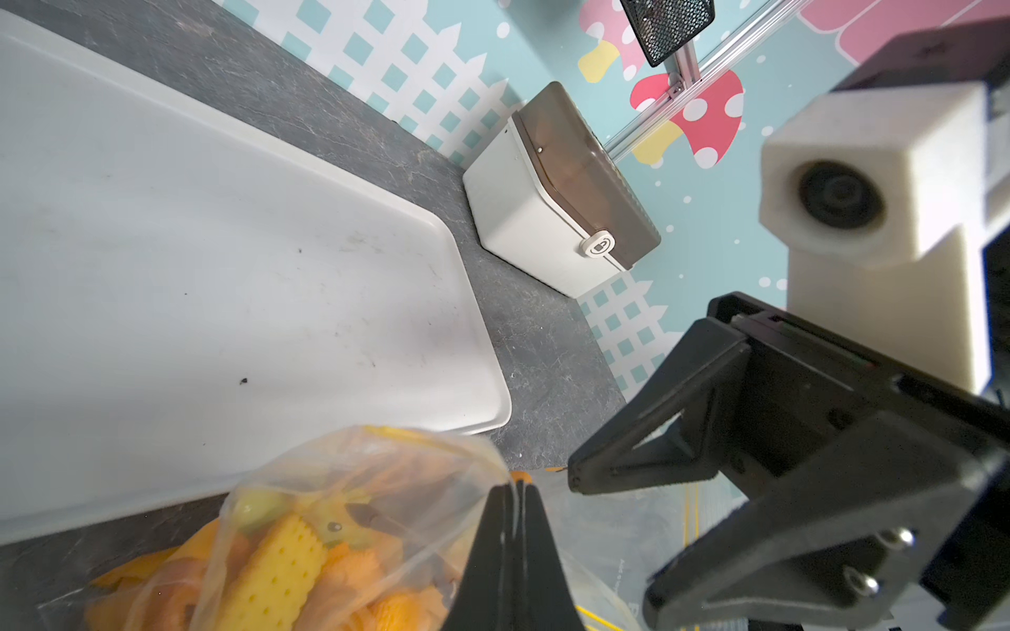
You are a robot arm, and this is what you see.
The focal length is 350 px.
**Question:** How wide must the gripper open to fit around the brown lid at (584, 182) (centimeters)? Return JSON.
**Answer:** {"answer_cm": 9.3}

